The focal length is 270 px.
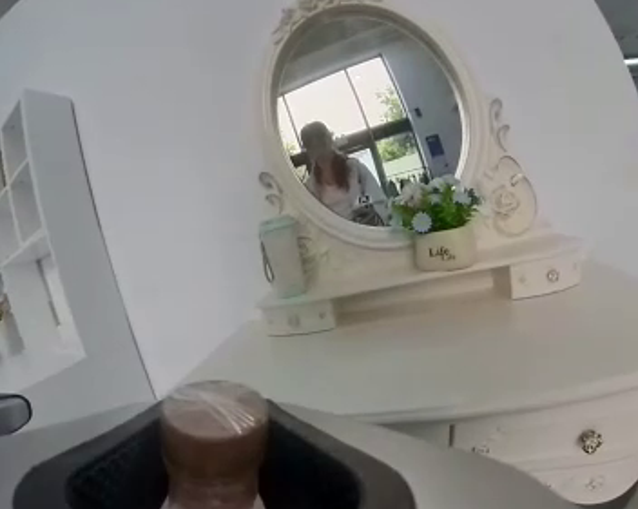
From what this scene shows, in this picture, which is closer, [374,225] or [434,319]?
[434,319]

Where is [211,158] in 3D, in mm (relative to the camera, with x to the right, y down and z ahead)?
(-307, -297, 760)

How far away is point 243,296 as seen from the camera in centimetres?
82.2

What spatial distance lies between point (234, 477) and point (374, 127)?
729 mm

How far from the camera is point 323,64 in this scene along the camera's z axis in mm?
660

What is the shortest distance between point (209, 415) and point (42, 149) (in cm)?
124.6

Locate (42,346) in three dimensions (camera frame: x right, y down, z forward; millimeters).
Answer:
(-1378, 483, 880)

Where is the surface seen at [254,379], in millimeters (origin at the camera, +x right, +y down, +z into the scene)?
(-110, 237, 479)

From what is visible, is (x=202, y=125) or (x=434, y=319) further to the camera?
(x=202, y=125)

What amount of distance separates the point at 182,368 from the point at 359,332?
2.447ft

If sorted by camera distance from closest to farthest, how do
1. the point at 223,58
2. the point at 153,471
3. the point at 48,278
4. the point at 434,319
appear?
the point at 153,471 → the point at 434,319 → the point at 223,58 → the point at 48,278

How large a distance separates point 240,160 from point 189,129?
0.213 metres

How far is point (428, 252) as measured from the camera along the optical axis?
0.582m

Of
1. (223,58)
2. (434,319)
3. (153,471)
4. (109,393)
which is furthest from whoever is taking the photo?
(109,393)

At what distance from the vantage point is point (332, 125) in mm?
683

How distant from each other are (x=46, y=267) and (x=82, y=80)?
103.9 centimetres

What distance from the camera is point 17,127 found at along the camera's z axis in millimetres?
658

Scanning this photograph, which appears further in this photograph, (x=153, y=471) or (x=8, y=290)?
(x=8, y=290)

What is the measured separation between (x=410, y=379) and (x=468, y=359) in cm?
10.0

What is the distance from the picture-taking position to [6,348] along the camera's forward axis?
769 mm

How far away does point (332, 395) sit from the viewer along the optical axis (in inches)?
15.74

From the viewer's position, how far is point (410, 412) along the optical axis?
0.341m

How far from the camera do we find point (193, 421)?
6.7 centimetres
